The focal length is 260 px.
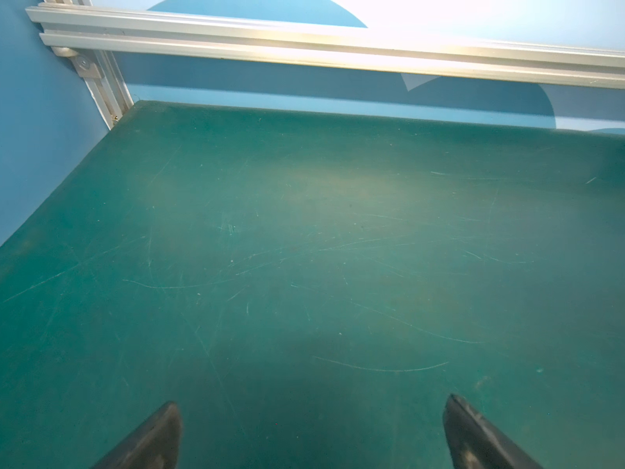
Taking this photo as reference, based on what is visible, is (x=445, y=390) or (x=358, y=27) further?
(x=358, y=27)

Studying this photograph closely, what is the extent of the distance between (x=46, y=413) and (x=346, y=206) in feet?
0.802

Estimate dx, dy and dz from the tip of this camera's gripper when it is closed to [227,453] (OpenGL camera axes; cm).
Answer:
(-4.1, -4.4, -3.6)

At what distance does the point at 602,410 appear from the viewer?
5.96 inches

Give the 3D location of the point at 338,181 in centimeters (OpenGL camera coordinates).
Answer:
(2.7, 5.0, -28.5)

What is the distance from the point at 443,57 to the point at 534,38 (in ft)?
0.412

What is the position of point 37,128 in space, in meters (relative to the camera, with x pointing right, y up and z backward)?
(-0.309, 0.110, -0.304)

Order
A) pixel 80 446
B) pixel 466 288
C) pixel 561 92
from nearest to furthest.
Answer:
pixel 80 446 < pixel 466 288 < pixel 561 92

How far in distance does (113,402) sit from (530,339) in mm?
266

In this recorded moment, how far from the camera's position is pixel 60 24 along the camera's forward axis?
298 mm

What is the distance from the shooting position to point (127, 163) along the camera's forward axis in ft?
0.925

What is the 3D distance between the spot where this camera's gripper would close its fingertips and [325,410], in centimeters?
6.2

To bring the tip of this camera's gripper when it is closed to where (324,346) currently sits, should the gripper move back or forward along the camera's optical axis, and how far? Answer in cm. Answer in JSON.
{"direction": "forward", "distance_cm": 7.6}

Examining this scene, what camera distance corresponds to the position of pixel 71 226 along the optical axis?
0.719ft

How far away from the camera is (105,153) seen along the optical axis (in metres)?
0.293

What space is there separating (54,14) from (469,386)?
1.601 feet

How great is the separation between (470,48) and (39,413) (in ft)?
1.520

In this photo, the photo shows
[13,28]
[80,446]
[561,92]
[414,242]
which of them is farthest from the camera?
[561,92]

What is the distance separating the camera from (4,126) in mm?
278

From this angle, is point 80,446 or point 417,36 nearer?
point 80,446

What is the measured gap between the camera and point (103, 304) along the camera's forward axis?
6.86 inches

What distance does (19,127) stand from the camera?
289mm

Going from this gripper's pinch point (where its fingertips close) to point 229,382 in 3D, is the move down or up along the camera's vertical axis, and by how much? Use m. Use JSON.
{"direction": "down", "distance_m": 0.021}

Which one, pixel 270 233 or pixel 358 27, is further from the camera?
pixel 358 27

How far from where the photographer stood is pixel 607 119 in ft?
1.253

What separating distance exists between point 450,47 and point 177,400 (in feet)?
1.310

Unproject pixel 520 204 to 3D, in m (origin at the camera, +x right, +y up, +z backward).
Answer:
(0.215, 0.027, -0.280)
